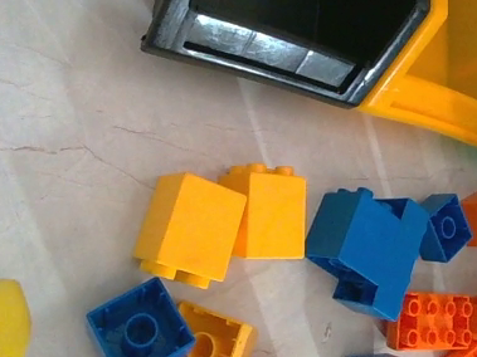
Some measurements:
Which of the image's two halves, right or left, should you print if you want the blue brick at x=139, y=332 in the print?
Left
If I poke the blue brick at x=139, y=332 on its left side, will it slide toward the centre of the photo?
Yes
